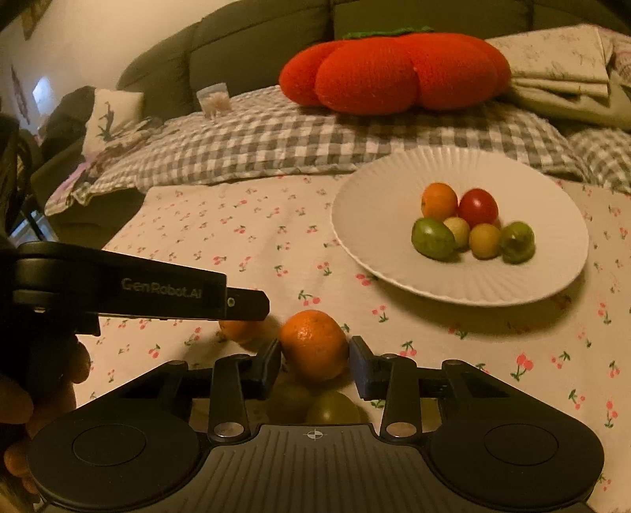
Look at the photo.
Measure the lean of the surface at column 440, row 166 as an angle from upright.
60 degrees
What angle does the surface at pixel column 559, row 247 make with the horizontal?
28 degrees
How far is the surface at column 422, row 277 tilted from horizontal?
30 degrees
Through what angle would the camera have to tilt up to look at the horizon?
40 degrees
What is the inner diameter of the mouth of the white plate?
196 millimetres
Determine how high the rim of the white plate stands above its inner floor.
37 millimetres
